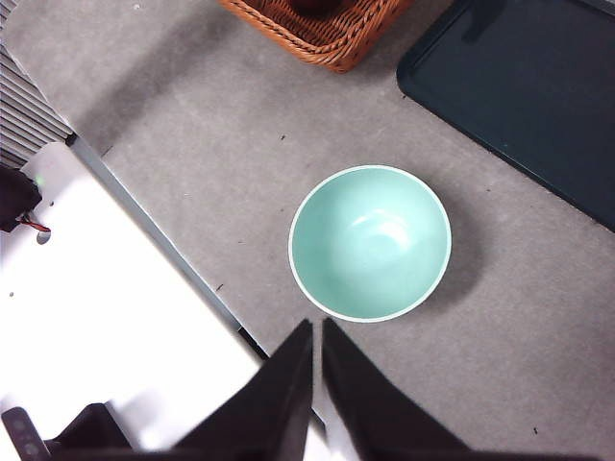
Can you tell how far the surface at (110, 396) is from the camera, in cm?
I'd estimate 39.6 cm.
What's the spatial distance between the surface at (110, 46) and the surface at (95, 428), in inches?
Roughly 17.4 in in a straight line.
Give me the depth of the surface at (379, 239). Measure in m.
Maybe 0.370 m.
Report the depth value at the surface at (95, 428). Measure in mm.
Roughly 374 mm.
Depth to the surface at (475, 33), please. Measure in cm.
40.0 cm from the camera.
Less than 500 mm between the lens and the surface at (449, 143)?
Yep.
